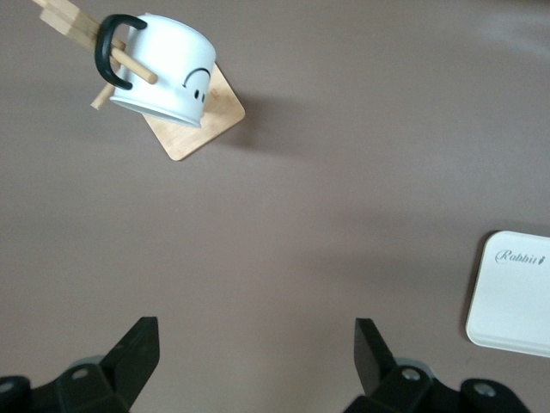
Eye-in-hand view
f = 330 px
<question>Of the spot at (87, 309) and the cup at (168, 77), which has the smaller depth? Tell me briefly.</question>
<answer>I'd say the cup at (168, 77).</answer>
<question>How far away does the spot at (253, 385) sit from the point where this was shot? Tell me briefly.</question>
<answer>Around 65.7 cm.</answer>
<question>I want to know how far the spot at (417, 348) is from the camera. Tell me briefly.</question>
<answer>That's 63.5 cm.</answer>
